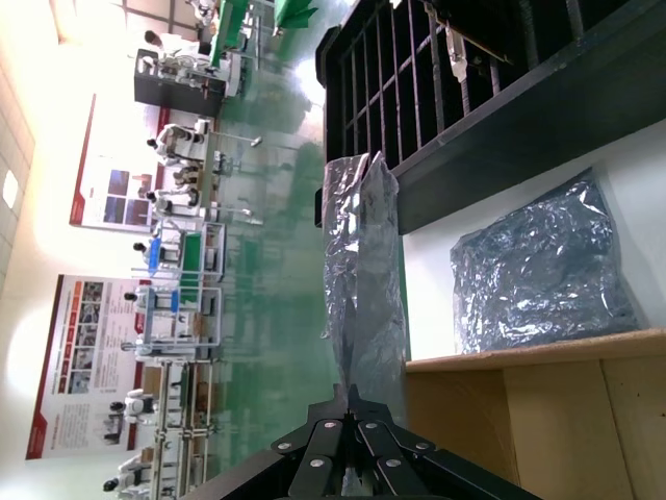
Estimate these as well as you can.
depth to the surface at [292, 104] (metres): 4.18
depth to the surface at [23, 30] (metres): 6.06
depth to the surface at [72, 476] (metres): 6.17
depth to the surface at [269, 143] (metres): 4.88
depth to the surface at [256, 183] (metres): 5.22
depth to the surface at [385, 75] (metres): 0.57
